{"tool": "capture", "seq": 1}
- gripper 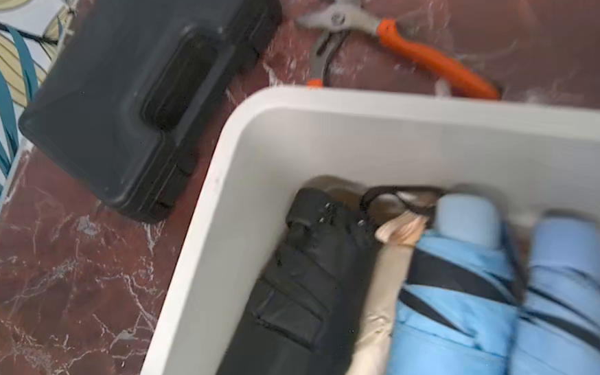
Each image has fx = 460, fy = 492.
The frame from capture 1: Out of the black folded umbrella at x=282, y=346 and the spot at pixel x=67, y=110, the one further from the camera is the spot at pixel x=67, y=110.
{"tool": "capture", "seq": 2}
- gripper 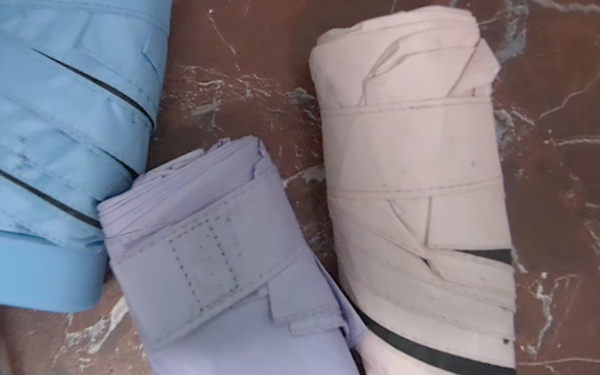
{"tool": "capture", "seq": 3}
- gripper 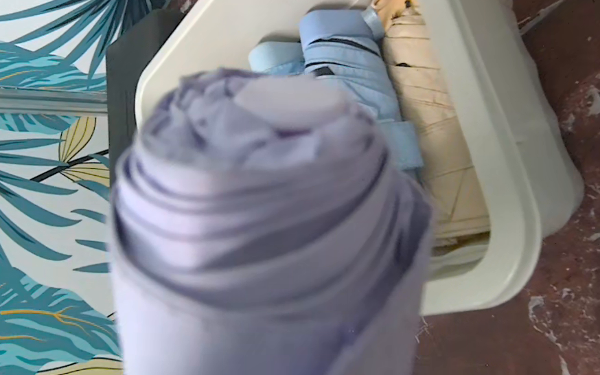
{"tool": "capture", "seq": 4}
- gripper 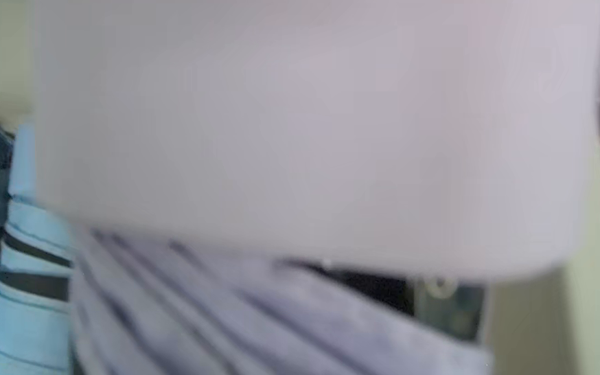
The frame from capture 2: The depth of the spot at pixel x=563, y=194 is 22 cm.
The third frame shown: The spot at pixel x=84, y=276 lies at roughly 76 cm from the camera.
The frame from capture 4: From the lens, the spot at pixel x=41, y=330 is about 13 cm away.
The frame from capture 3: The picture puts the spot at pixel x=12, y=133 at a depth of 76 cm.
